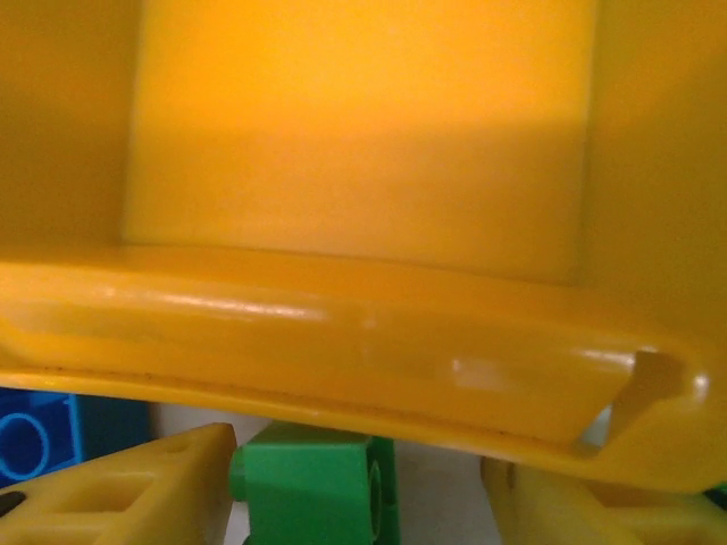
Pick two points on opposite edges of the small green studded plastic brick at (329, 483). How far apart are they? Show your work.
Physical span ≈ 3.1 cm
Edges: (231, 483), (395, 483)
Span in the image = 395 − 231 = 164 px
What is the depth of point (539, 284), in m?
0.08
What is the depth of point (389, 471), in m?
0.08
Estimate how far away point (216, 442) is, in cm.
8.2
